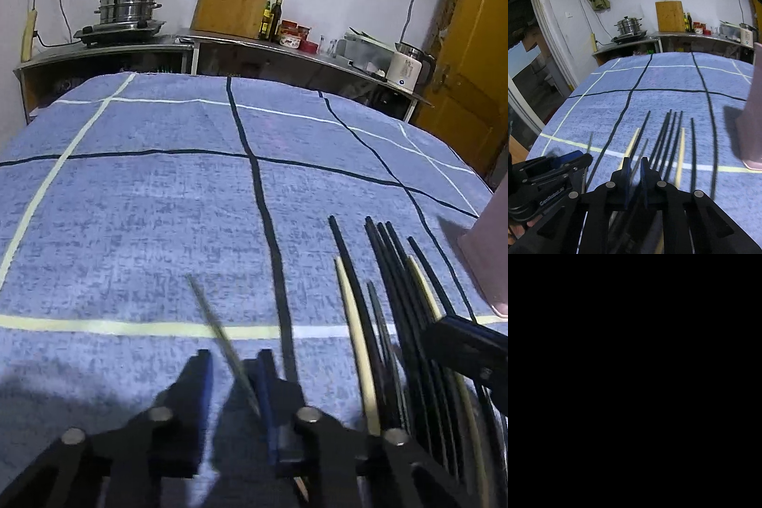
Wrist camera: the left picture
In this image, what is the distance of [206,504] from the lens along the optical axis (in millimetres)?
78

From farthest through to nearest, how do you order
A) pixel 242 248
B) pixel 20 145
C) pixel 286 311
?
1. pixel 20 145
2. pixel 242 248
3. pixel 286 311

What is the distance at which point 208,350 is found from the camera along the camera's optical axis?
0.115 m

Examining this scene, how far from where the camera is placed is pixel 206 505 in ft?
0.255

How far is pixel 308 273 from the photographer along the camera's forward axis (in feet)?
0.553

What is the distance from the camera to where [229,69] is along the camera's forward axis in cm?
121.5

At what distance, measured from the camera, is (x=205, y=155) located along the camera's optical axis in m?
0.232

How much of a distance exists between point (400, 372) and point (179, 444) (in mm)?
128

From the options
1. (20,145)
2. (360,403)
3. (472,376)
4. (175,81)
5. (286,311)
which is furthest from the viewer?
(175,81)

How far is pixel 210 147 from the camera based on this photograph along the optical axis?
242mm

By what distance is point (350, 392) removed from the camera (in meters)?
0.124

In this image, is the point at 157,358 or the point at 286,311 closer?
the point at 157,358

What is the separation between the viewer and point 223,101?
34.2 centimetres

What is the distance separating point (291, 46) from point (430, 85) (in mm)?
718

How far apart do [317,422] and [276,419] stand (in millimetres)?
12

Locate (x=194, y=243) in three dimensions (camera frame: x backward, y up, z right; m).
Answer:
(-0.164, 0.007, -0.034)

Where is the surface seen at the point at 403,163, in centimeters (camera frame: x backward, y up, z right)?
(-33.7, 12.5, 20.0)

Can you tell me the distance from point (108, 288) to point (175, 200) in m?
0.078

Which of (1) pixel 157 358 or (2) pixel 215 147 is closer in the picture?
(1) pixel 157 358

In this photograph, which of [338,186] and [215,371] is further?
[338,186]

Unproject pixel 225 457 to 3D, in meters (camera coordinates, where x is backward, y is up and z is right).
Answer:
(-0.093, -0.079, -0.010)

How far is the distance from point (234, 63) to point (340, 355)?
1.456 metres

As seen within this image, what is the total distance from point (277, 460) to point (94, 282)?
0.392 feet
